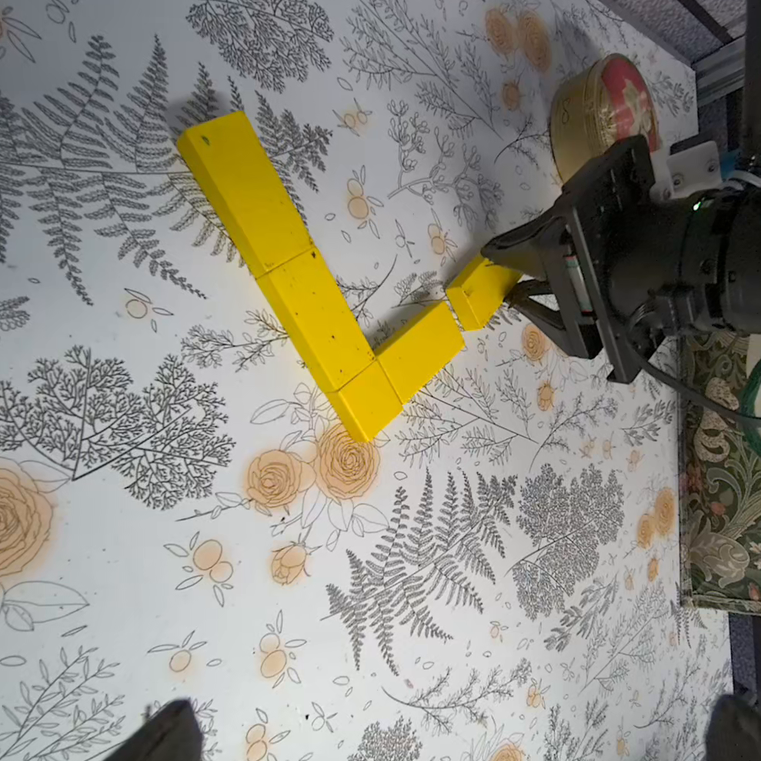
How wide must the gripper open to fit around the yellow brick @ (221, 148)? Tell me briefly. For the yellow brick @ (221, 148), the width is 3.2 centimetres.
